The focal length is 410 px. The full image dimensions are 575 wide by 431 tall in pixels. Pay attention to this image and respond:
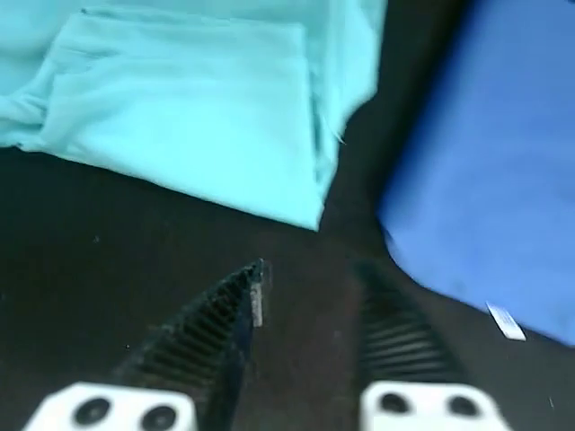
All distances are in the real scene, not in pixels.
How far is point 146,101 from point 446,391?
0.182m

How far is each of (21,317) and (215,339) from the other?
0.213 m

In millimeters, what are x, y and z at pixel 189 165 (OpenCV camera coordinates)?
(-48, -23, 209)

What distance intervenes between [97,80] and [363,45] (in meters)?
0.130

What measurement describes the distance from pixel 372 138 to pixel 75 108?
0.152 metres

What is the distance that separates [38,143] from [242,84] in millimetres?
109

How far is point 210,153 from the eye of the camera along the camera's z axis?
20.8cm

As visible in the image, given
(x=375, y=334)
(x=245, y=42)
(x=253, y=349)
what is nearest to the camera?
(x=375, y=334)

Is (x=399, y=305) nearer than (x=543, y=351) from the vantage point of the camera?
Yes

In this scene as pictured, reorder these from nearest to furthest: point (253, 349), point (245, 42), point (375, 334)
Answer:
point (375, 334) → point (245, 42) → point (253, 349)

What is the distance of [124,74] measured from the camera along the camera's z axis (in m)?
0.200

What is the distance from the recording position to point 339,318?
25.4 centimetres

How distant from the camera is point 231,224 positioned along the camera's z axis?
0.768 ft

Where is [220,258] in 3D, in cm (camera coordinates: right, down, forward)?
(-3.7, 2.9, 24.0)

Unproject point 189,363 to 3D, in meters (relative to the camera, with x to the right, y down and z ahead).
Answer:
(-0.020, 0.033, 0.088)

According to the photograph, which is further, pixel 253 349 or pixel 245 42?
pixel 253 349

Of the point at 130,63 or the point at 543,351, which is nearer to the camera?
the point at 130,63

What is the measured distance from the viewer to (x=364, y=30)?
197mm

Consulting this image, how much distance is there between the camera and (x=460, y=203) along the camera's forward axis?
8.10 inches

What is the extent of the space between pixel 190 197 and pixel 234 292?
12.3 cm

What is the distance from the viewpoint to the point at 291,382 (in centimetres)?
26.8

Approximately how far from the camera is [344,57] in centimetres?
19.9

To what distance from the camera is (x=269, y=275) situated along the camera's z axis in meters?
0.244
